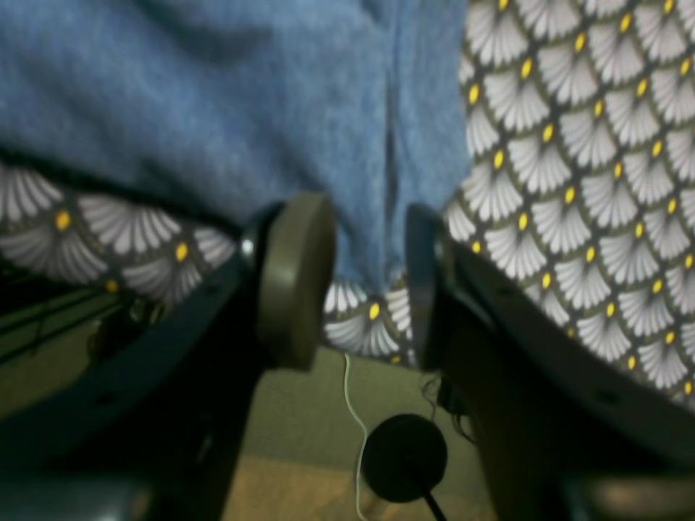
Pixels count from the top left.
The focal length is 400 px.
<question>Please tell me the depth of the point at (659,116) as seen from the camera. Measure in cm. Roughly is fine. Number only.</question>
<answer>18</answer>
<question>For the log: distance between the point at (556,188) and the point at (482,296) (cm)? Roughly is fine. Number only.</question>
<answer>12</answer>
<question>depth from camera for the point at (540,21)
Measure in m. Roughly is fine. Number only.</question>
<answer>0.17</answer>
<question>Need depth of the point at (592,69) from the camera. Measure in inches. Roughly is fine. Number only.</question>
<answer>7</answer>
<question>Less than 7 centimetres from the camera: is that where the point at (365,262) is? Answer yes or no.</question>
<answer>No</answer>
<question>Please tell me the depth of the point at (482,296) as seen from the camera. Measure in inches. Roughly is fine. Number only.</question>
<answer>3</answer>
